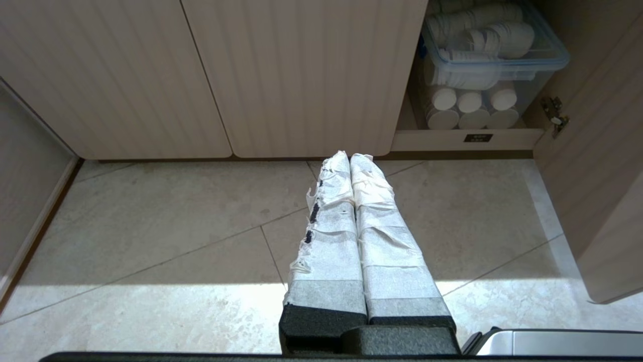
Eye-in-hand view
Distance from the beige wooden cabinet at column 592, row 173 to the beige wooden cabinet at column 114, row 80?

Roughly 106.2 cm.

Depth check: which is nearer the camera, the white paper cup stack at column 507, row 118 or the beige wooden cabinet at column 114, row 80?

The beige wooden cabinet, it seems.

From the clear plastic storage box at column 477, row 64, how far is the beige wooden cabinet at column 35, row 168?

About 109.8 cm.

